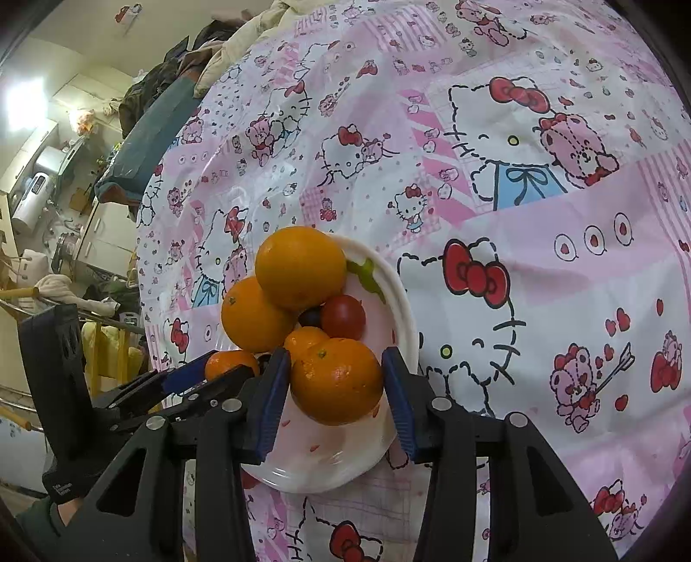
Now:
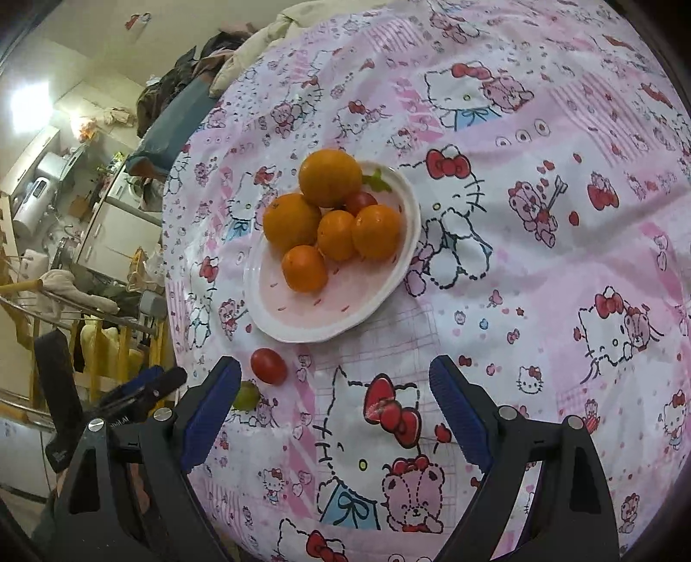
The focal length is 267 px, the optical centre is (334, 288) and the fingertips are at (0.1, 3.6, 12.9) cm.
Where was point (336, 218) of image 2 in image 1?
[304, 340]
